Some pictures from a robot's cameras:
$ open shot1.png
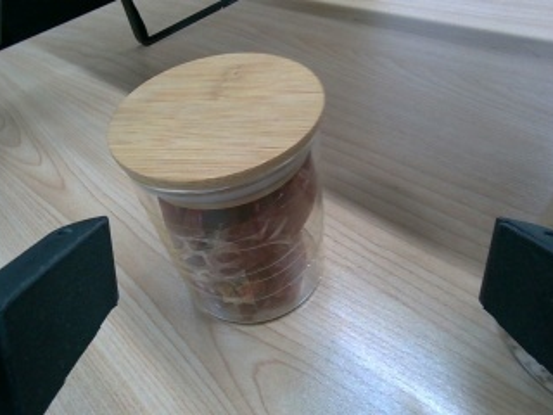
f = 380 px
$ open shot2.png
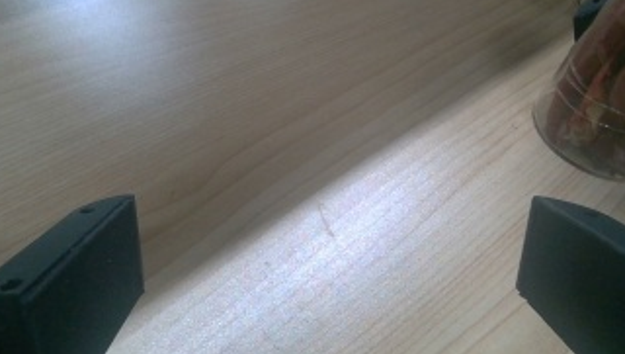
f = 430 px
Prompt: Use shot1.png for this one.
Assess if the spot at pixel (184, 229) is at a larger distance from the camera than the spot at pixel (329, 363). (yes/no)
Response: No.

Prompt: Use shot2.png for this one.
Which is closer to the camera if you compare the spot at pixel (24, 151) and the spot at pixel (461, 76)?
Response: The spot at pixel (24, 151).

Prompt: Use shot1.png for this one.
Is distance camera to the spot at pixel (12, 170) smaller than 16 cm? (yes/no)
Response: No.

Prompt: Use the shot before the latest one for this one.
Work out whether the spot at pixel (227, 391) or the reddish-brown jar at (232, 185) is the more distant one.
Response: The spot at pixel (227, 391).

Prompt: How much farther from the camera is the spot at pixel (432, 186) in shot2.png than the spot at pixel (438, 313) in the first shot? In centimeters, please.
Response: 5.3 cm.

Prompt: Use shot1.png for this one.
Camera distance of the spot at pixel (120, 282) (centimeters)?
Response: 15.5 cm.

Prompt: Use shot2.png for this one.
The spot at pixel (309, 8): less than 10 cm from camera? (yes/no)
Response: No.

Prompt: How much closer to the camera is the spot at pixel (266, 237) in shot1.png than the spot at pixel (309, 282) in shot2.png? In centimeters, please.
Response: 5.1 cm.

